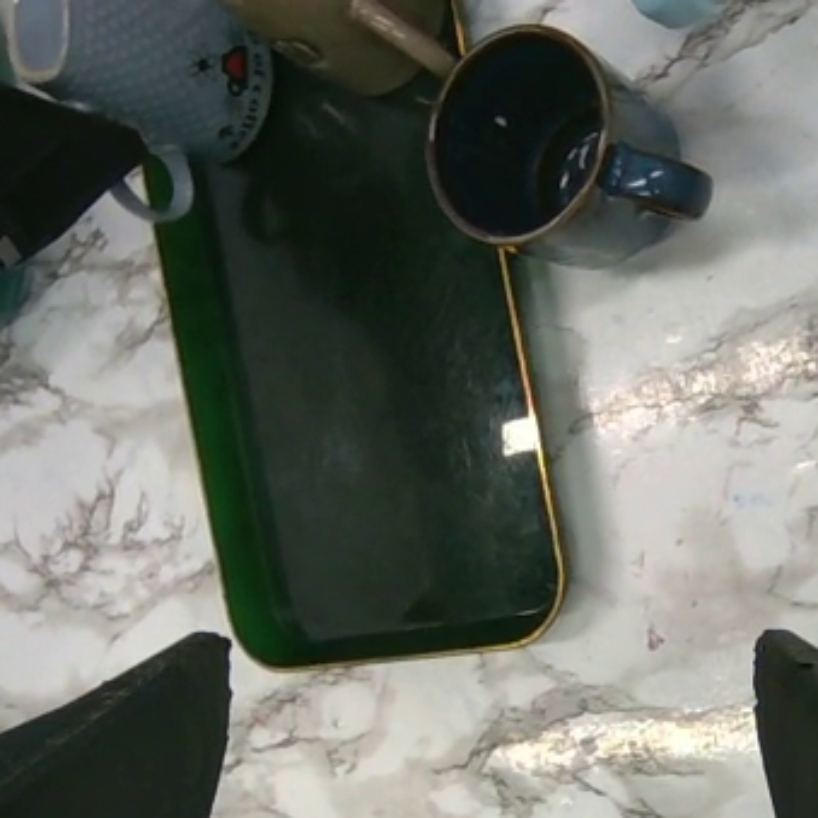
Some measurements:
depth from camera for the mug seen at (x=551, y=158)
(Unit: mm) Return JSON. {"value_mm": 343}
How long is a straight line from the fingertips to the brown cup? (Unit: mm) Return JSON. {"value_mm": 286}
Lateral shift needed to align the end effector with the mug seen at (x=551, y=158)? (Unit: mm) Return JSON. Count right as positive. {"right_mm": 17}
